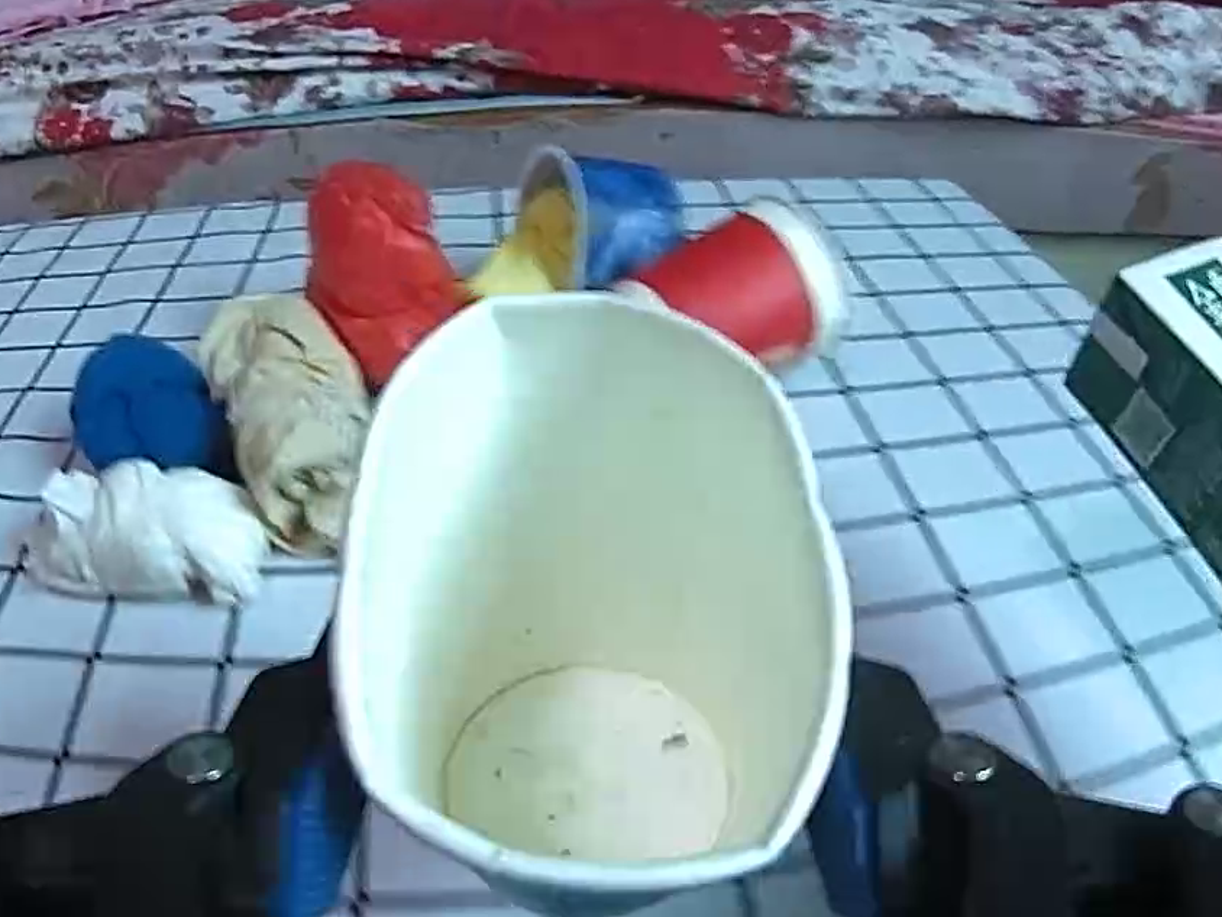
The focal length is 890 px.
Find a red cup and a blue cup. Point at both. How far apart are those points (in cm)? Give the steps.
Red cup: pixel (743, 284), depth ≈ 32.3 cm
Blue cup: pixel (605, 219), depth ≈ 34.5 cm
Difference across the image ≈ 5.7 cm
Depth difference = 34.5 − 32.3 = 2.2 cm
Straight-line distance = √(difference across the image² + depth difference²) = √(5.7² + 2.2²) = 6.1 cm
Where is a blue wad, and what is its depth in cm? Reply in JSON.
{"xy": [149, 407], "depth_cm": 28.0}
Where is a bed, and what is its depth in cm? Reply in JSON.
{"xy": [533, 31], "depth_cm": 58.9}
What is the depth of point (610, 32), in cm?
59.4
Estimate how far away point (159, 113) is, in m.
0.55
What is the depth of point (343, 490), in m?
0.27
